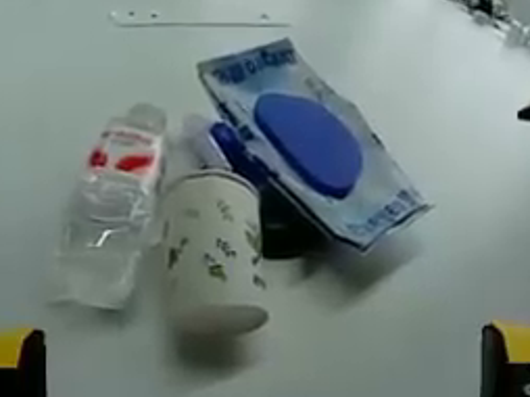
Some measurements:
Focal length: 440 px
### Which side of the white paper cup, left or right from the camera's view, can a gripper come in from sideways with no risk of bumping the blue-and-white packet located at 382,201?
Left.

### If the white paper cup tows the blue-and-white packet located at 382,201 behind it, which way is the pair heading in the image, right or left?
Left.

